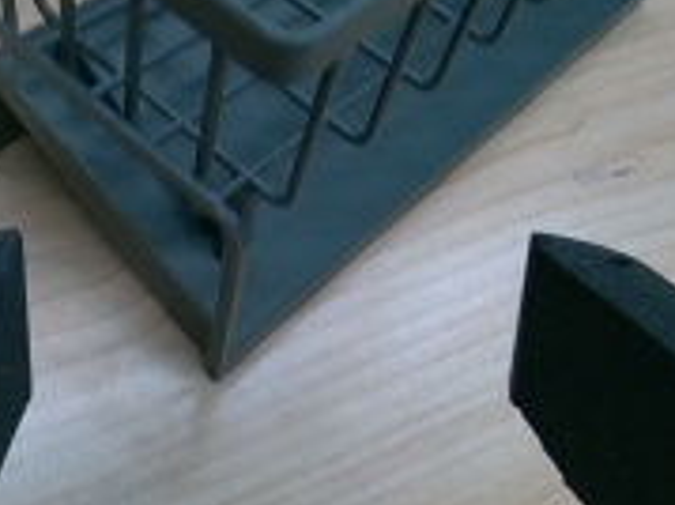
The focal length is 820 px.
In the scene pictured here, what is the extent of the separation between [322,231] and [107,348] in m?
0.06

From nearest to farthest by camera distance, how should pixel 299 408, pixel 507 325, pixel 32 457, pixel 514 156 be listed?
1. pixel 32 457
2. pixel 299 408
3. pixel 507 325
4. pixel 514 156

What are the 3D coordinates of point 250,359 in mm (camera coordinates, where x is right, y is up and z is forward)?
(-22, -27, 203)

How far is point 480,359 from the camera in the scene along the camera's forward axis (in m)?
0.22

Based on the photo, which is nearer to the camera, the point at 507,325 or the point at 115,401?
the point at 115,401

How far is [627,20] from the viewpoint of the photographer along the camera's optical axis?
0.32m

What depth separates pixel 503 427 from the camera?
0.21 metres

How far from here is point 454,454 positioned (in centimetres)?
20.4

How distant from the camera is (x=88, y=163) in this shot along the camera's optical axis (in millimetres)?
187

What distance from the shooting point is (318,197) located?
211 millimetres

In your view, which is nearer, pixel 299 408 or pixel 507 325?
pixel 299 408

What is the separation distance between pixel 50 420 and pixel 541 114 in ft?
0.60

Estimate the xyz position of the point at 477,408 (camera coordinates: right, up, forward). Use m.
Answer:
(0.033, -0.039, 0.212)

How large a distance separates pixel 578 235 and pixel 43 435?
0.16 meters

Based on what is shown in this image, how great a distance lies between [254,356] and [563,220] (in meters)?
0.10

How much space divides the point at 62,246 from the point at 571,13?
182 mm

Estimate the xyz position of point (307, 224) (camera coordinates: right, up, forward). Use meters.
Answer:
(-0.008, 0.007, 0.207)

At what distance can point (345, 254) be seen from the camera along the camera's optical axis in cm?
20.9

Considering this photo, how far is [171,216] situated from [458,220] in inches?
3.59

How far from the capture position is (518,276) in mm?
239

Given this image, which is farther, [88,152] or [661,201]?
[661,201]

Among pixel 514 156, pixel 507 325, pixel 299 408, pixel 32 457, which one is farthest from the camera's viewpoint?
pixel 514 156

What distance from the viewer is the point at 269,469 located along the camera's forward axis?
0.19 metres
